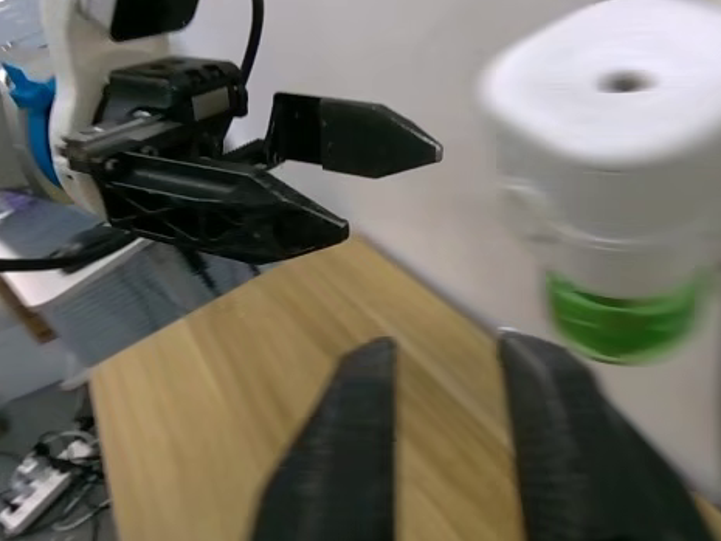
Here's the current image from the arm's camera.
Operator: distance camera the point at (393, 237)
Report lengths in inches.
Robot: 22.0 inches
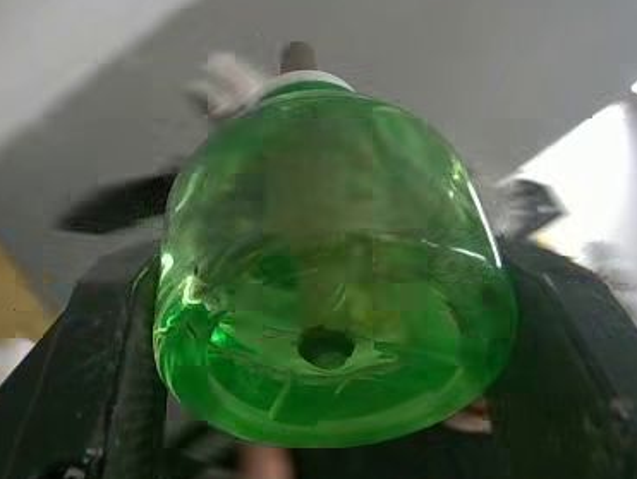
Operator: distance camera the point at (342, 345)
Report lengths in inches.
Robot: 3.1 inches
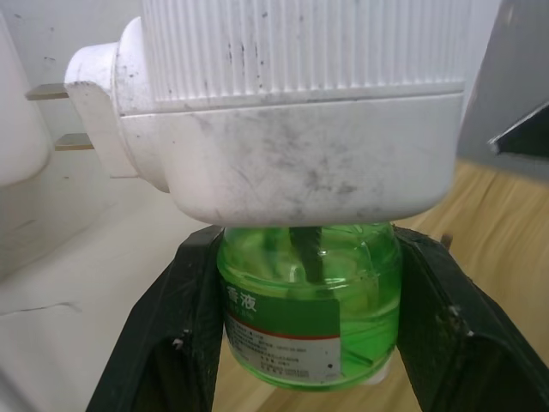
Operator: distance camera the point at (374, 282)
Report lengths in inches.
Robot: 2.6 inches
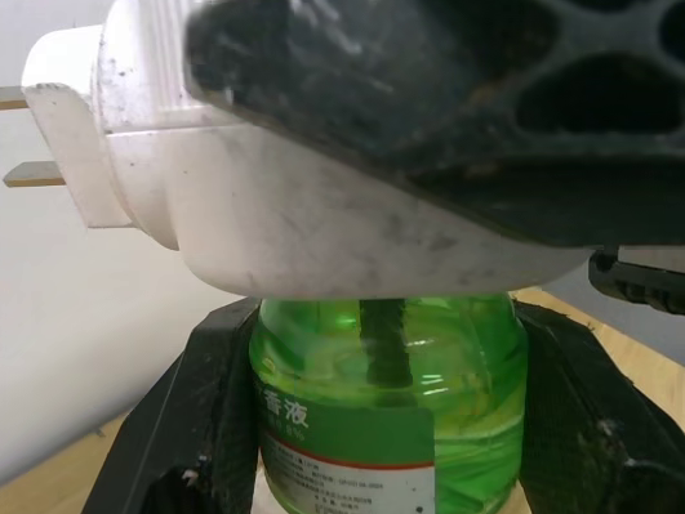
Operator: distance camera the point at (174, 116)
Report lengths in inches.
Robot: 2.1 inches
